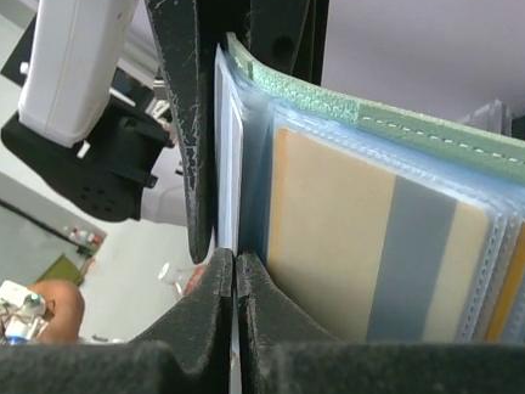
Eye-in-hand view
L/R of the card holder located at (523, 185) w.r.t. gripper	right
